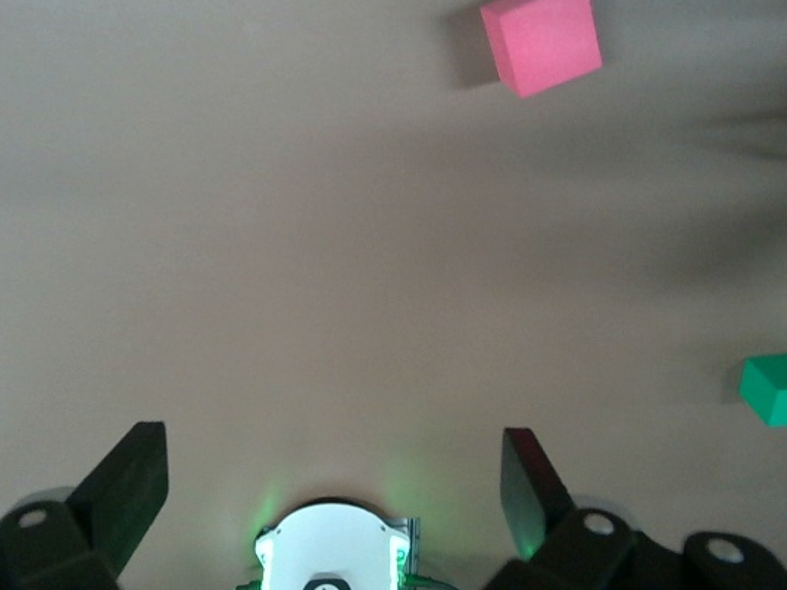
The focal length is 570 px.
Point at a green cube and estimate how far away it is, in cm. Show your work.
Location: (783, 389)
Edges: (783, 353), (783, 425)
Apparent span = 425 - 353 = 72 px
True span ~ 7.3 cm
Distance from the camera = focal length * true span / apparent span = 570 * 7.3 / 72 = 57.8 cm
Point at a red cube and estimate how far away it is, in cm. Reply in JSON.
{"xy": [542, 36], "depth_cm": 38.3}
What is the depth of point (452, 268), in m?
0.53
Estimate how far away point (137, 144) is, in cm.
46.9
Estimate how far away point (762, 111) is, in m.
0.47
